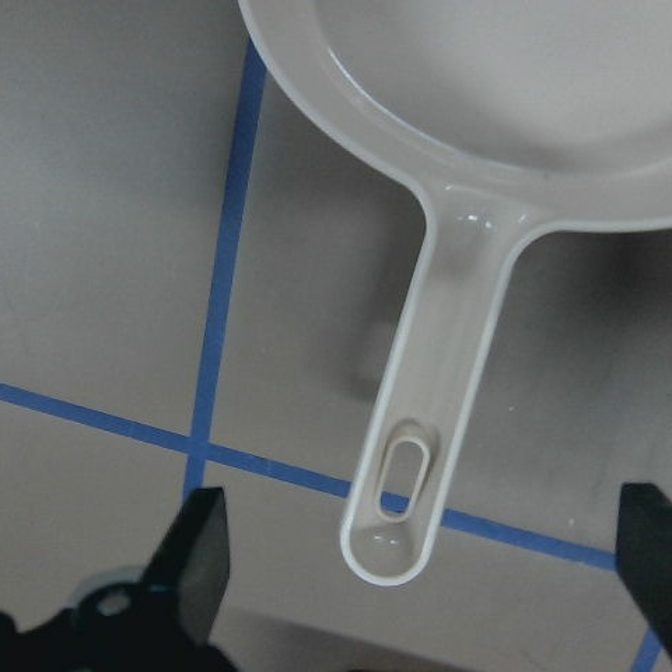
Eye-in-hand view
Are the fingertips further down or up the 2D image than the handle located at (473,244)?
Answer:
Down.
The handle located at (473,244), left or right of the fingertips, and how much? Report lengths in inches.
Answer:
Right: 0.8 inches.
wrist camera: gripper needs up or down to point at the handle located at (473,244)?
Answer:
Up.
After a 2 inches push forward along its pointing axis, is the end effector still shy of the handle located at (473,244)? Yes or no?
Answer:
Yes.
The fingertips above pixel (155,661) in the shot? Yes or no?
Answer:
Yes.
